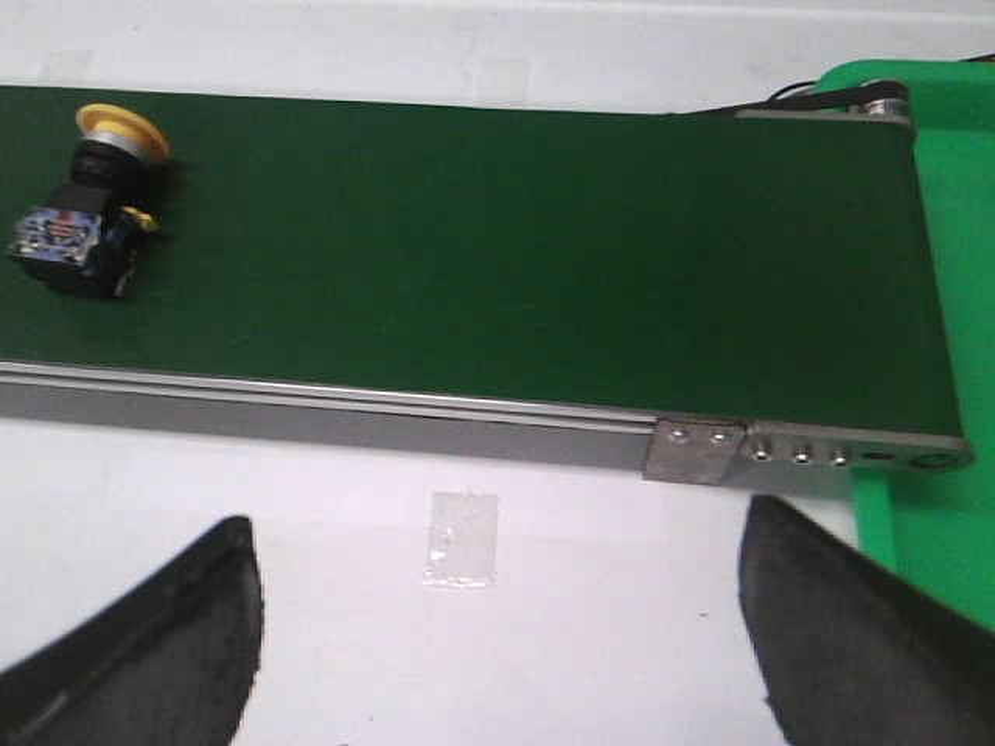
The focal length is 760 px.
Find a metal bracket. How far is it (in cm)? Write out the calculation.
Position in the image: (692, 451)
Edge pixels: (650, 449), (736, 453)
Apparent size = √((736 - 650)² + (453 - 449)²) = 86 px
Physical size ≈ 3.3 cm
Distance from the camera = focal length × physical size / apparent size = 760 × 3.3 / 86 = 29.2 cm
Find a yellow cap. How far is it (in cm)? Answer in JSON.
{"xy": [104, 117], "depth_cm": 32.7}
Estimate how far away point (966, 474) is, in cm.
32.6
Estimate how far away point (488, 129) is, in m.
0.34
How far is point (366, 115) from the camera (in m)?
0.35
